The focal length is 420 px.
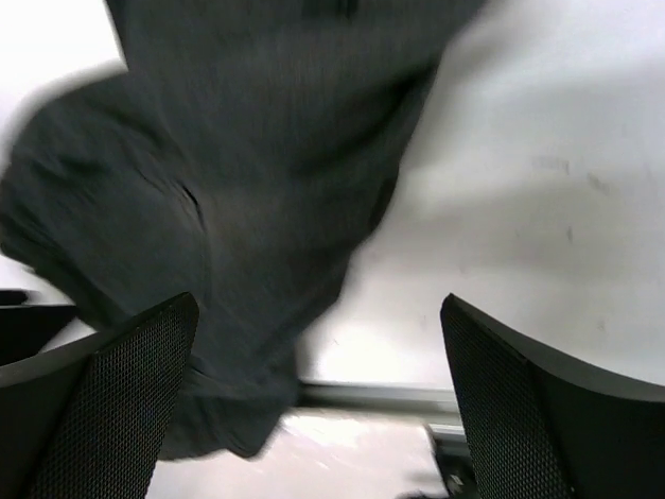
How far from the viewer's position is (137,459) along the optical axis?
10.5cm

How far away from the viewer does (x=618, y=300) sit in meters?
0.197

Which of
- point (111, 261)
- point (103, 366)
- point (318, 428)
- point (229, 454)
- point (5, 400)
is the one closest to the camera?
point (5, 400)

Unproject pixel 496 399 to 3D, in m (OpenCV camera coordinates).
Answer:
(0.040, 0.036, 0.099)

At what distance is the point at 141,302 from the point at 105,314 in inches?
2.04

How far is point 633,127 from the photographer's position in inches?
6.17

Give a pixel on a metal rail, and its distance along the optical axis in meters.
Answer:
(367, 396), 0.309 meters

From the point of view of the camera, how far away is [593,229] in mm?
183

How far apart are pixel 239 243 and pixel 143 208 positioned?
0.244ft

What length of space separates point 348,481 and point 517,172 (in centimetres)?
32.3

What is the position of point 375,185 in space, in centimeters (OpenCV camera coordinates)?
(1.9, -2.8, 18.4)

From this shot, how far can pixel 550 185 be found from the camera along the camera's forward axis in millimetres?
179

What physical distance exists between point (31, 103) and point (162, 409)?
25.7 cm

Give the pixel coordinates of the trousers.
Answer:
[229, 184]

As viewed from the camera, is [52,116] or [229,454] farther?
[229,454]

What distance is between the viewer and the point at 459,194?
0.197 metres

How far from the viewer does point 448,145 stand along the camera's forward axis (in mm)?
186

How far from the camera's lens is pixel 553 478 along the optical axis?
2.90 inches

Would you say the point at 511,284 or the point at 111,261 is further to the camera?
the point at 111,261
